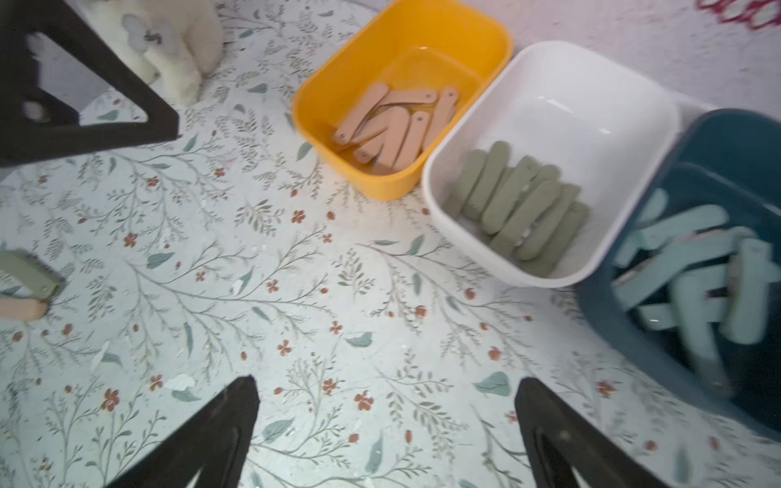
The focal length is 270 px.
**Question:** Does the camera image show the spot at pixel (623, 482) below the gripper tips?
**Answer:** Yes.

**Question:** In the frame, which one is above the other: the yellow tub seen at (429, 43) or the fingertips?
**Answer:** In the frame, the yellow tub seen at (429, 43) is above the fingertips.

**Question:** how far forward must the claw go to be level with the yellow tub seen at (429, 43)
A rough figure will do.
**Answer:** Something like 39 cm.

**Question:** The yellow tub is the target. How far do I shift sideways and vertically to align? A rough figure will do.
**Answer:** Needs 6 cm to the right and 15 cm up to point at the yellow tub.

